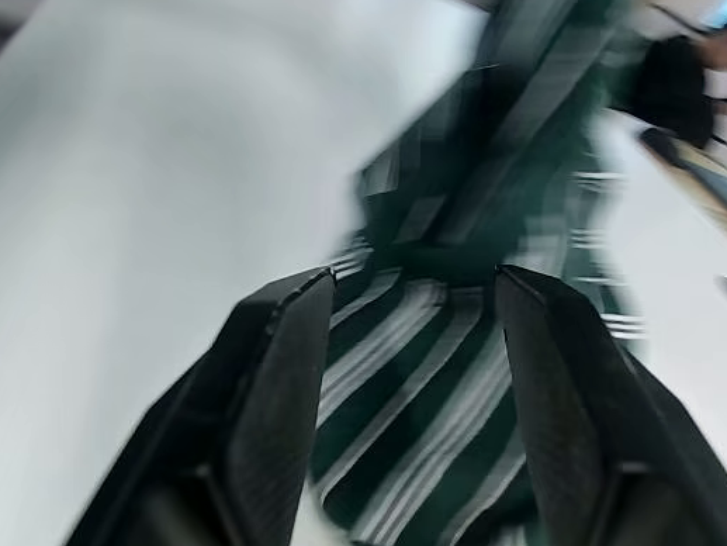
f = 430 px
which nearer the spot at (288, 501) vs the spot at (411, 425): The spot at (288, 501)
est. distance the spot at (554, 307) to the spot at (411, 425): 3.9 in
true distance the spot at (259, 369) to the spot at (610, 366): 2.0 in
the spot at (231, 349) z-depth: 2.6 in
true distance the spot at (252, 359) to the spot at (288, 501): 1.1 in
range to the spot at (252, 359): 2.5 in
